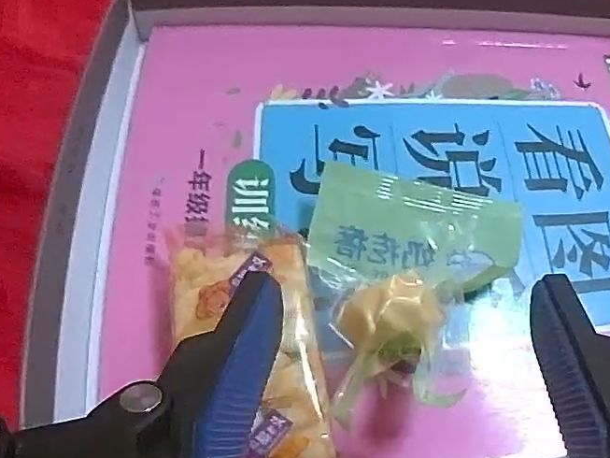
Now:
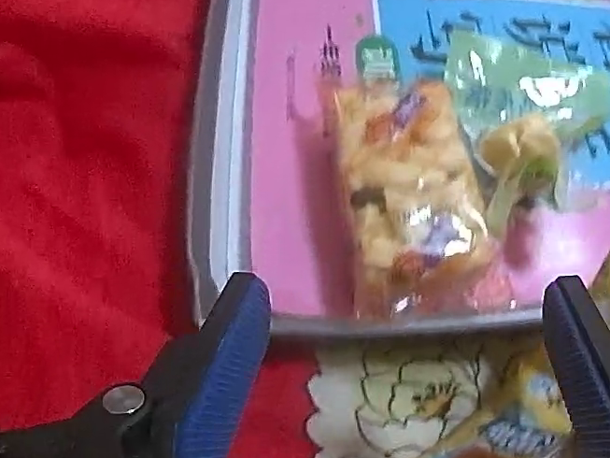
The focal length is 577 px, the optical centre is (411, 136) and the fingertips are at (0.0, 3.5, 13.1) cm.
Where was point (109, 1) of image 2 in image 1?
out of view
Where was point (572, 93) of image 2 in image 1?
[472, 230]
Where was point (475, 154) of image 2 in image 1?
[329, 325]
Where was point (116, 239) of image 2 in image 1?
out of view
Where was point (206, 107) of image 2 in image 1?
[50, 258]
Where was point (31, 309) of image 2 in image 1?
out of view
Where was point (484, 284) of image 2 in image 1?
out of view
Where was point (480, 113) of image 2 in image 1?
[354, 262]
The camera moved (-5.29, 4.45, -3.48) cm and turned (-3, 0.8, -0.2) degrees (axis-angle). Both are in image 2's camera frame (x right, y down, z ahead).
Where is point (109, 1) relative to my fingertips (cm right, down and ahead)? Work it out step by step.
In image 1: out of view, so can't triangulate
Estimated depth ≈ 23.9 cm
Right of the camera ≈ -14.1 cm
Down from the camera ≈ -6.3 cm
From the fingertips = (right, down, depth) − fingertips = (-14.1, -6.3, 23.9) − (0.0, 3.5, 13.1) = (-14.1, -9.8, 10.8) cm
Would closing now pinch that exact spot? no
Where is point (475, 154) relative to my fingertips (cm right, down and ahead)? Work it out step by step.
In image 1: (329, 325)
Lens distortion: small
Corrected for the turn = (329, 325) rotated by (3, -0.8, 0.2) degrees = (322, 292)
Disparity in x = 322 − 475 = -153 px
Pixels from centre = 322 − 411 = -89 px
Depth = (focal length × move right − pixels from centre × move ahead) ÷ disparity = (577 × (-5.29) − (-89) × (-3.48)) ÷ (-153) = (-3052.33 − 309.72) ÷ (-153) = -3362.05 ÷ (-153) = 22.0 cm
Right of the camera = (x − centre x) × depth ÷ focal length = (475 − 411) × 22.0 ÷ 577 = 2.4 cm
Down from the camera = (y − centre y) × depth ÷ focal length = (154 − 136) × 22.0 ÷ 577 = 0.7 cm
From the fingertips = (right, down, depth) − fingertips = (2.4, 0.7, 22.0) − (0.0, 3.5, 13.1) = (2.4, -2.8, 8.9) cm
Would closing now pinch that exact spot? no
